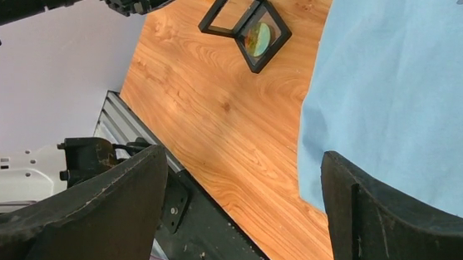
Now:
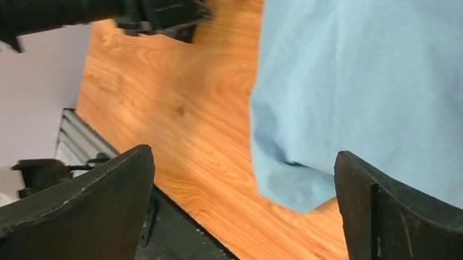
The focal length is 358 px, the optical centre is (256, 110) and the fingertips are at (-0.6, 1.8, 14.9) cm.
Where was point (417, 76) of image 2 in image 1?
out of view
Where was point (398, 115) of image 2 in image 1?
[456, 138]
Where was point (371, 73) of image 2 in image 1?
[432, 94]
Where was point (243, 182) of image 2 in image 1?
[282, 184]
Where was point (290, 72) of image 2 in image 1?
[348, 83]
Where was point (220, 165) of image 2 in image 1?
[260, 164]
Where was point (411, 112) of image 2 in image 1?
out of view
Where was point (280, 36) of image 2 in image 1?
[341, 47]
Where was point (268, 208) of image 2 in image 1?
[305, 212]
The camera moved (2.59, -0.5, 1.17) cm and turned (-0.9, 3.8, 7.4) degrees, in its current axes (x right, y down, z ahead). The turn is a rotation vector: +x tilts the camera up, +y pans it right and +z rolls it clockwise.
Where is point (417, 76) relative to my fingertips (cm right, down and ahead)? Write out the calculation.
Match in image 1: out of view, so can't triangulate
Depth ≈ 22.8 cm
Right of the camera = (x − centre x) × depth ÷ focal length = (417 − 256) × 22.8 ÷ 358 = 10.3 cm
Down from the camera = (y − centre y) × depth ÷ focal length = (76 − 110) × 22.8 ÷ 358 = -2.2 cm
Offset = (right, down, depth) − fingertips = (10.3, -2.2, 22.8) − (-0.6, 1.8, 14.9) = (10.9, -4.0, 7.9) cm
Between the fingers? no
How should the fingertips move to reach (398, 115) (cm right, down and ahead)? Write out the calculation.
Match in image 1: (456, 138)
Lens distortion: small
Corrected for the turn = (456, 138) rotated by (0.9, -3.8, -7.4) degrees = (427, 108)
Parallax in x = 427 − 398 = 29 px
Pixels from centre = 427 − 256 = 171 px
Depth = (focal length × move right − pixels from centre × move ahead) ÷ parallax = (358 × 2.59 − 171 × 1.17) ÷ 29 = (927.22 − 200.07) ÷ 29 = 727.15 ÷ 29 = 25.1 cm
Right of the camera = (x − centre x) × depth ÷ focal length = (398 − 256) × 25.1 ÷ 358 = 10.0 cm
Down from the camera = (y − centre y) × depth ÷ focal length = (115 − 110) × 25.1 ÷ 358 = 0.4 cm
Offset = (right, down, depth) − fingertips = (10.0, 0.4, 25.1) − (-0.6, 1.8, 14.9) = (10.6, -1.4, 10.2) cm
Between the fingers? no
